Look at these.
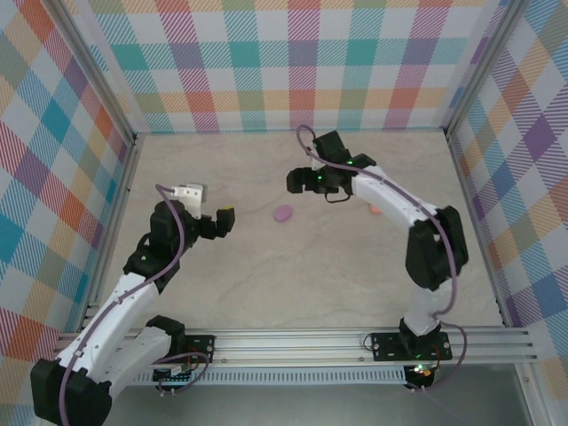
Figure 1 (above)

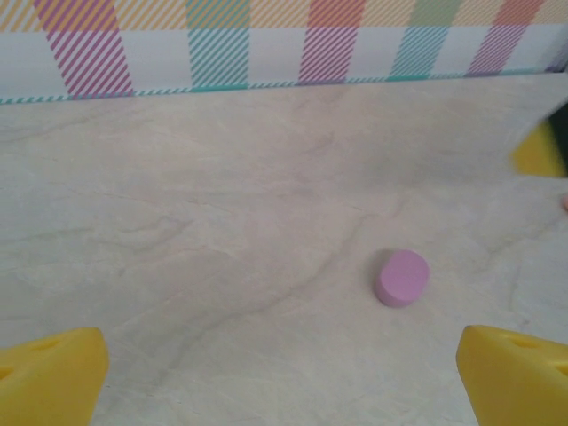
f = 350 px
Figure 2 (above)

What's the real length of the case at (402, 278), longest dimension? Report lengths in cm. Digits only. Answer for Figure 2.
6.1
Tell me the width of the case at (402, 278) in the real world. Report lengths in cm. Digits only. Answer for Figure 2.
4.3
